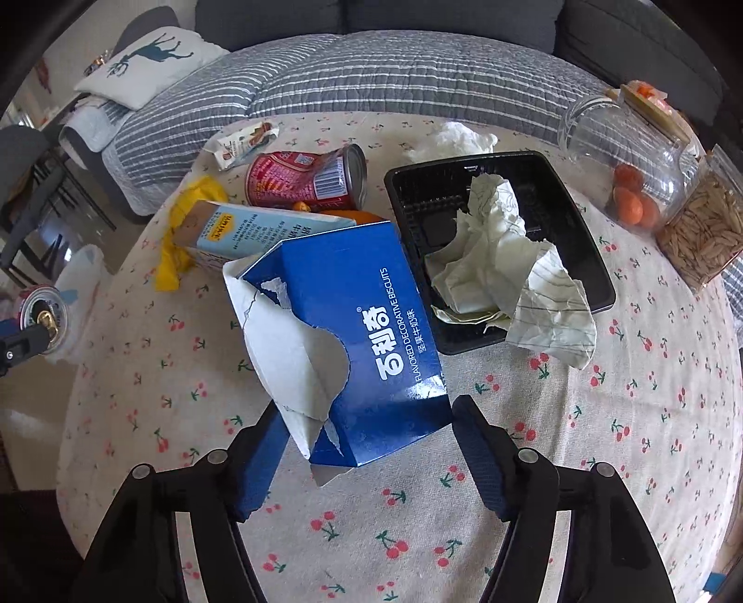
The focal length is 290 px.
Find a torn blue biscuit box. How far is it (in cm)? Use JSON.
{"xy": [349, 285], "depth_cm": 10.2}
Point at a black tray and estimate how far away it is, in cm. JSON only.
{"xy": [426, 193], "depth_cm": 16.3}
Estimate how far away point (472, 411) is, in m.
0.096
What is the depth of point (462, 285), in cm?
11.8
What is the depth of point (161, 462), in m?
0.135
